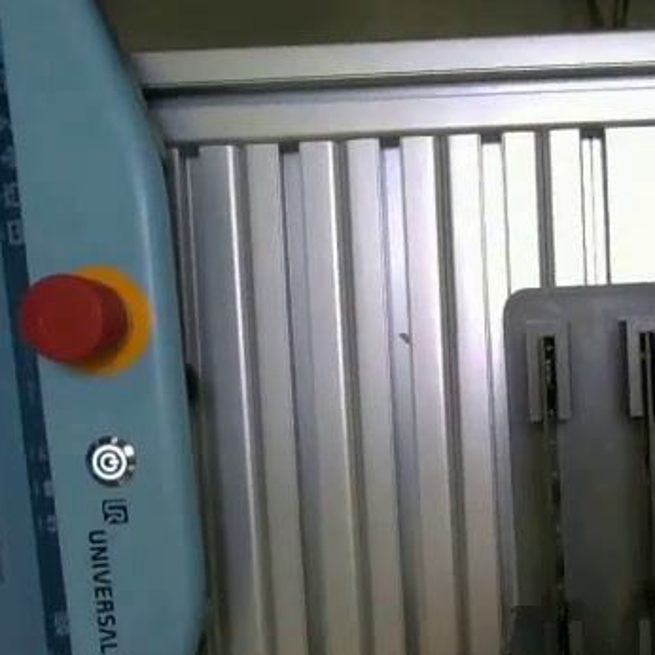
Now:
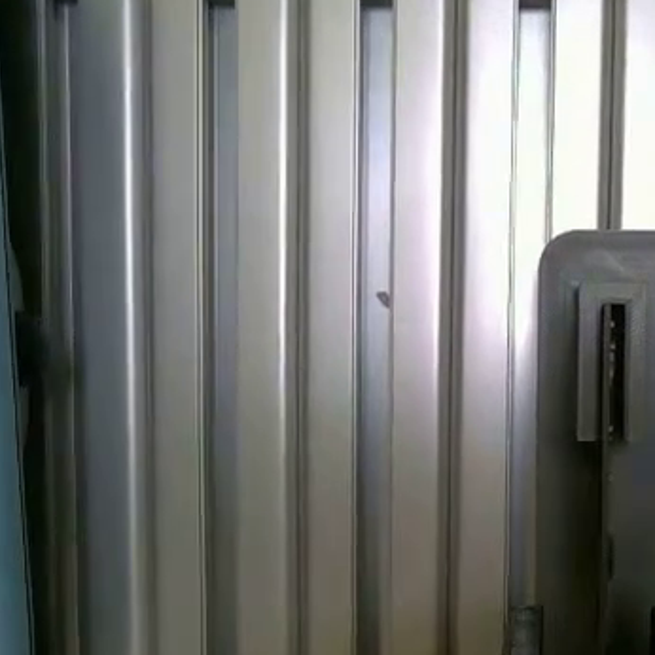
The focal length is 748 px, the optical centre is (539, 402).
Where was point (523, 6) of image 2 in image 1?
[484, 146]
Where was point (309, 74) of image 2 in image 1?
[349, 198]
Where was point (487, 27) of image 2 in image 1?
[461, 161]
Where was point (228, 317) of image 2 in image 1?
[305, 356]
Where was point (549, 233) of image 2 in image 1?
[509, 291]
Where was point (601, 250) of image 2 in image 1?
[539, 301]
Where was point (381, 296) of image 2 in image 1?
[403, 336]
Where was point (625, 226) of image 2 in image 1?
[557, 282]
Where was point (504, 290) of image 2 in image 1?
[482, 328]
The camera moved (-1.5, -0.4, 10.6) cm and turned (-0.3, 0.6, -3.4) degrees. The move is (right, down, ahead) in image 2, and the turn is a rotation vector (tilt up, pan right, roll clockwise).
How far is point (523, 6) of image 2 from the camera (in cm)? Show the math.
Same point in image 1: (484, 146)
Lens distortion: small
Corrected for the turn = (484, 146) rotated by (0.3, -0.6, 3.4) degrees = (491, 138)
Parallax in y = 138 − 6 = 132 px
Pixels from centre = 138 − 402 = -264 px
Depth = (focal length × move down − pixels from centre × move ahead) / parallax = (748 × (-0.4) − (-264) × 10.6) / 132 = (-299.2 − (-2798.4)) / 132 = 2499.2 / 132 = 18.9 cm
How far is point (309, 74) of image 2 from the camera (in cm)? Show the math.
Same point in image 1: (349, 198)
Lens distortion: small
Corrected for the turn = (349, 198) rotated by (0.3, -0.6, 3.4) degrees = (353, 182)
Parallax in y = 182 − 74 = 108 px
Pixels from centre = 182 − 402 = -220 px
Depth = (focal length × move down − pixels from centre × move ahead) / parallax = (748 × (-0.4) − (-220) × 10.6) / 108 = (-299.2 − (-2332)) / 108 = 2032.8 / 108 = 18.8 cm
